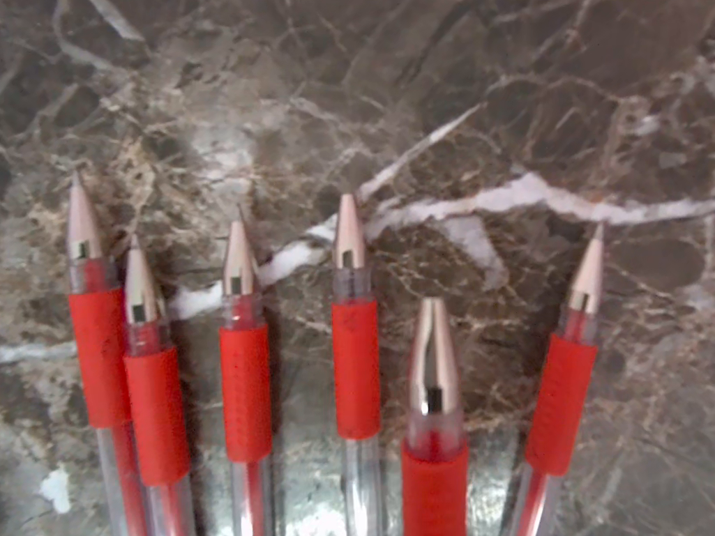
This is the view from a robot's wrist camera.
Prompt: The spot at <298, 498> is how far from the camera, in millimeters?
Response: I'd say 123 mm.

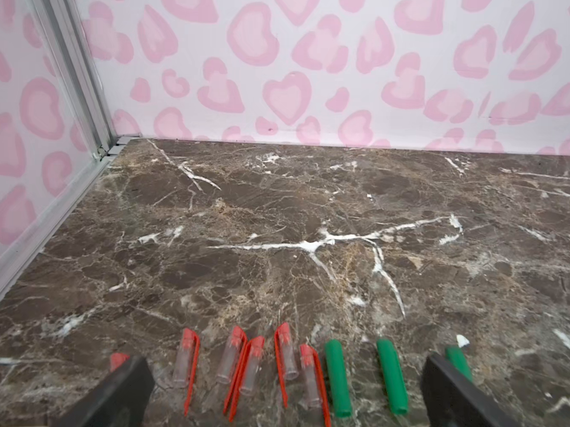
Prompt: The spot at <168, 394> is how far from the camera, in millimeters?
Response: I'd say 188 mm.

